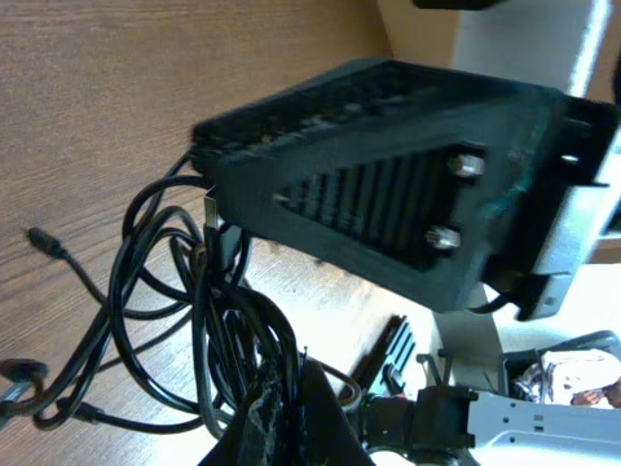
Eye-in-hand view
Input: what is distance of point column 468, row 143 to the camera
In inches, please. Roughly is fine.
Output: 4 in
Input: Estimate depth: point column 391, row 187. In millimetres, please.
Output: 115 mm
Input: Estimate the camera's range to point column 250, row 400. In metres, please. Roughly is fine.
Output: 0.07 m
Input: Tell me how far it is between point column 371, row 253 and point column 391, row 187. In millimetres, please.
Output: 19 mm
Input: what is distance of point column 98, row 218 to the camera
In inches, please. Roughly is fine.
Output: 13 in
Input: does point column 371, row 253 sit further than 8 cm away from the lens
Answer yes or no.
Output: yes
